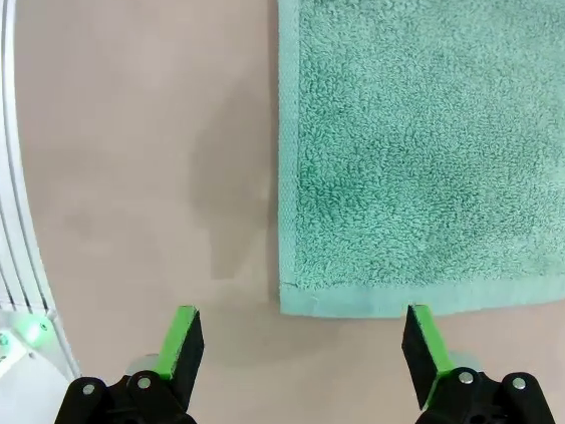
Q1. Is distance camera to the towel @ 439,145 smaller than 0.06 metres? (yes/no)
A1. no

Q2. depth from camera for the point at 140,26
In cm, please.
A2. approximately 12.9 centimetres

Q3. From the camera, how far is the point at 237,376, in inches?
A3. approximately 7.2 inches

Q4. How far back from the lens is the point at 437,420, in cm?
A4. approximately 7.3 centimetres

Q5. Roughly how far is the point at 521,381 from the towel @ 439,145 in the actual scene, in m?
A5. approximately 0.097 metres

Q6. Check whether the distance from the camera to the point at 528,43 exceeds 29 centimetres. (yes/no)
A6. no

